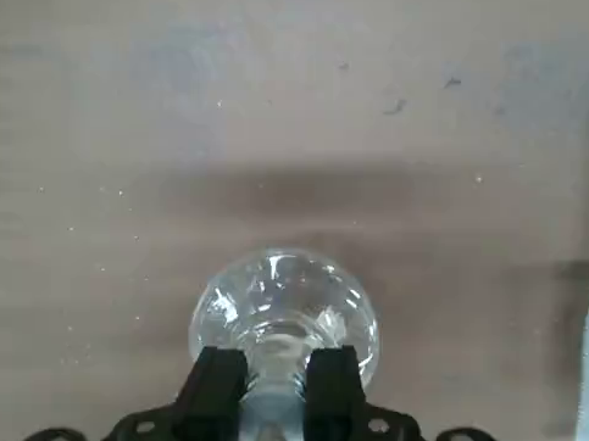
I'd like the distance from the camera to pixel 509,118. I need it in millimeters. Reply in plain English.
Pixel 509,118 is at a depth of 268 mm.

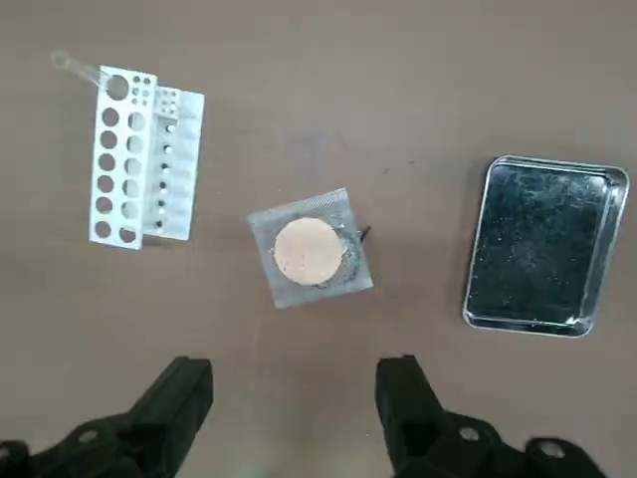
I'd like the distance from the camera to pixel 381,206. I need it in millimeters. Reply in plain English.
Pixel 381,206 is at a depth of 583 mm.

